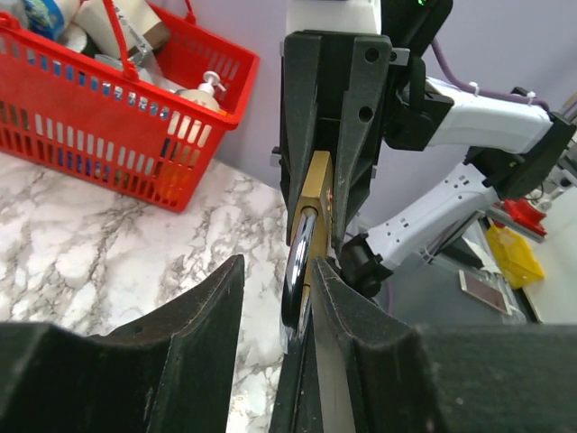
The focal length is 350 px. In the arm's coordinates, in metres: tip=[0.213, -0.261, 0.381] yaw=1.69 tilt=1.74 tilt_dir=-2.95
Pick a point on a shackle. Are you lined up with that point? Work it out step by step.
Shackle: at (297, 257)
Going straight down, the gripper lands at: (275, 265)
Error right in the image: about 0.006 m
Error up in the image: about -0.002 m
Image right, in the arm's axes = (cos(yaw), sin(yaw)) = (cos(1.69), sin(1.69)) = (-0.119, 0.993)
Image up, in the arm's axes = (-sin(yaw), cos(yaw)) = (-0.993, -0.119)
Move = error right * image right + error up * image up = 0.006 * (-0.119, 0.993) + (-0.002) * (-0.993, -0.119) = (0.001, 0.006) m
Target = tip + move = (0.213, -0.261) + (0.001, 0.006) = (0.214, -0.255) m
Length of the move = sqrt(0.001^2 + 0.006^2) = 0.006 m
Lined up (within 0.02 m)? 0.006 < 0.02, so yes
